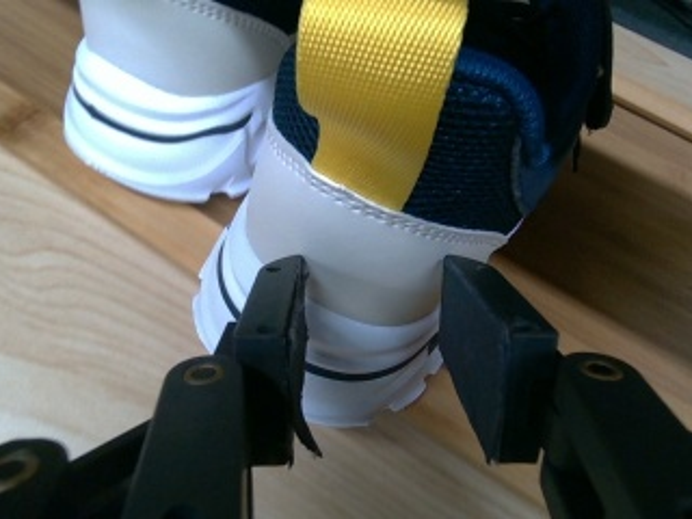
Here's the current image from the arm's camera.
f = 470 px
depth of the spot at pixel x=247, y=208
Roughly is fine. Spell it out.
Twelve centimetres
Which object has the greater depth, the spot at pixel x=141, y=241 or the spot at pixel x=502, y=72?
The spot at pixel x=141, y=241
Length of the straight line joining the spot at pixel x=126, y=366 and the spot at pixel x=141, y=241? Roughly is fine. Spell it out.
Five centimetres
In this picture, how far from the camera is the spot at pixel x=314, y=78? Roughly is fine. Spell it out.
Nine centimetres
